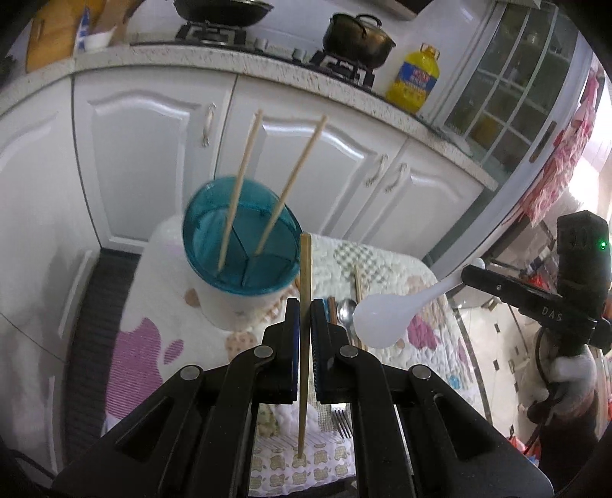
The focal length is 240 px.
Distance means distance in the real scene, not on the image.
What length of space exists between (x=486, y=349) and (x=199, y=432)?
1.842 meters

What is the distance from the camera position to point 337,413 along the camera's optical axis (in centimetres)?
23.7

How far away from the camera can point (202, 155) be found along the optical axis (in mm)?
503

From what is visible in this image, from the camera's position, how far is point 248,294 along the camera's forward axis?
186 millimetres

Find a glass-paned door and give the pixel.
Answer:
[508, 84]

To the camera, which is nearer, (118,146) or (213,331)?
(213,331)

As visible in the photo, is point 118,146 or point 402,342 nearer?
point 402,342

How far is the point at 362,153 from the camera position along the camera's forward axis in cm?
55.9

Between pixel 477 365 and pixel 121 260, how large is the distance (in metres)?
1.943

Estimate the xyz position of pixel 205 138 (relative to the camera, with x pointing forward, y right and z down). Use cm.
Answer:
(46.3, -22.1, -25.5)

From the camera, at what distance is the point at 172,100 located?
381 millimetres

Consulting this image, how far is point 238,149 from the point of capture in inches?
20.11

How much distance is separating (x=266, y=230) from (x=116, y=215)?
2.185 feet

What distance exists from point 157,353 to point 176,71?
20.08 inches

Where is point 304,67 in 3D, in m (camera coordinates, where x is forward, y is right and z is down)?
(0.433, 0.004, -0.428)

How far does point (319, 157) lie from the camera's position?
0.556 m

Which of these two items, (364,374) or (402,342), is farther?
(402,342)

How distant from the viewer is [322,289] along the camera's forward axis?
0.363 metres
